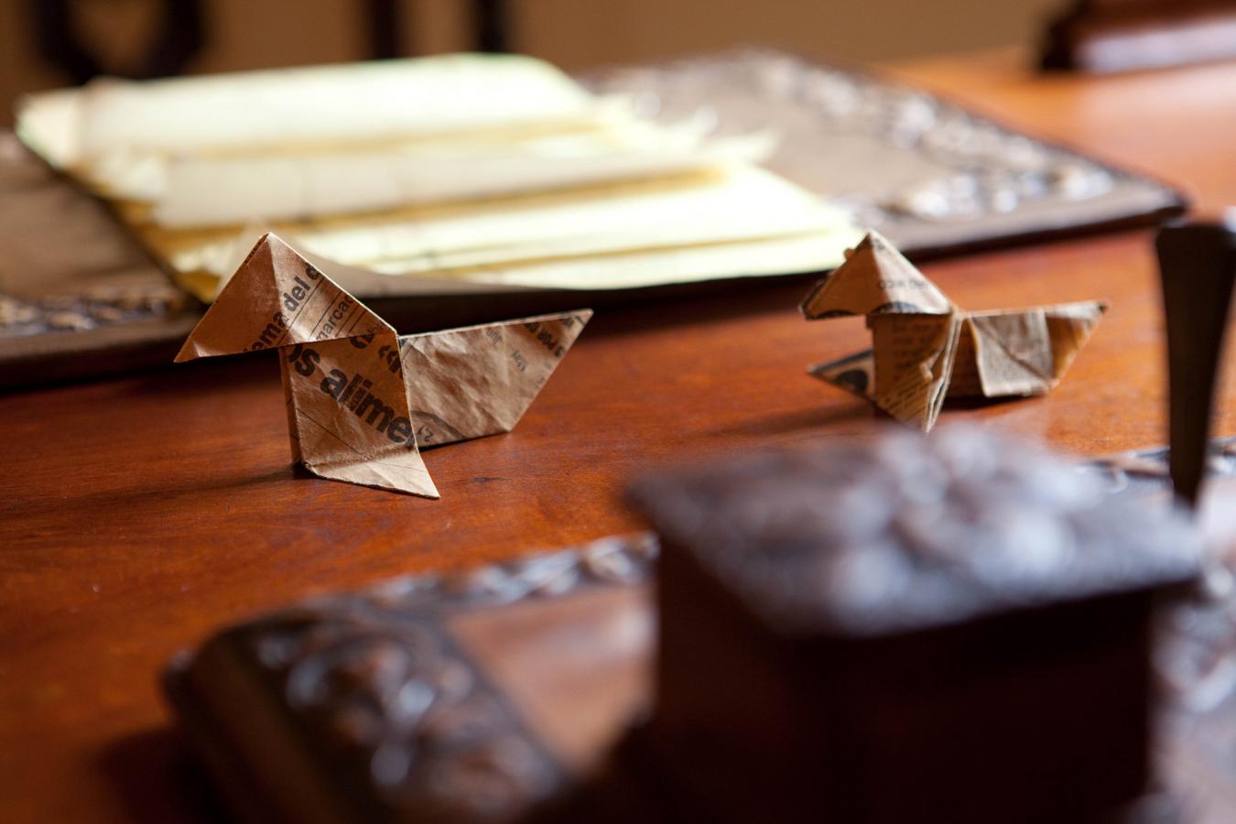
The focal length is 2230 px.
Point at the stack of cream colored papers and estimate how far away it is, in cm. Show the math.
Location: (431, 178)
Edges: (17, 129), (858, 233)
Size in pixels = sqrt((858 - 17)^2 + (233 - 129)^2) = 847 px
True size ≈ 21.6 cm
Depth = focal length * true size / size in pixels = 2230 * 21.6 / 847 = 56.9 cm
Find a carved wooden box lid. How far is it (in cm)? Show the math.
Location: (910, 535)
Edges: (657, 530), (1197, 540)
Size in pixels = sqrt((1197 - 657)^2 + (540 - 530)^2) = 540 px
True size ≈ 6.9 cm
Depth = focal length * true size / size in pixels = 2230 * 6.9 / 540 = 28.5 cm
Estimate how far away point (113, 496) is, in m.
0.42
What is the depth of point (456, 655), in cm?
32.8
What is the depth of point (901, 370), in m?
0.45
